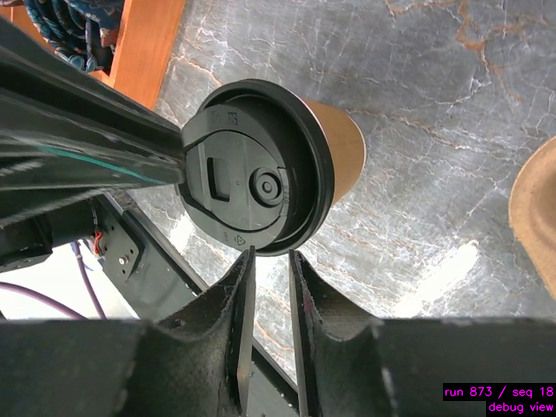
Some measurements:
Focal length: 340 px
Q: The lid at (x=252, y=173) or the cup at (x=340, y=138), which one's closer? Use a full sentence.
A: Of the two, the cup at (x=340, y=138) and the lid at (x=252, y=173), the one nearest the camera is the lid.
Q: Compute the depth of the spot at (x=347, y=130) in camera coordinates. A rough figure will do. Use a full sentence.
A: The camera is separated from the spot at (x=347, y=130) by 0.20 meters.
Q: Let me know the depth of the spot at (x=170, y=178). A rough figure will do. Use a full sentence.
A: The range from the camera to the spot at (x=170, y=178) is 0.11 meters.
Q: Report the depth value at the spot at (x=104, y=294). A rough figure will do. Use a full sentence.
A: From the viewpoint of this photo, the spot at (x=104, y=294) is 0.49 meters away.
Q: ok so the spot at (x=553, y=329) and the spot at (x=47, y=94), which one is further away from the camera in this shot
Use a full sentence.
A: From the camera's viewpoint, the farther of the spot at (x=553, y=329) and the spot at (x=47, y=94) is the spot at (x=47, y=94).
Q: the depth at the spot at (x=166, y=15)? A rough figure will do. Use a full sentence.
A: In camera coordinates, the spot at (x=166, y=15) has a depth of 0.27 meters.
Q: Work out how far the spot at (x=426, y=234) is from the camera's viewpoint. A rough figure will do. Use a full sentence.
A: The spot at (x=426, y=234) has a depth from the camera of 0.22 meters.
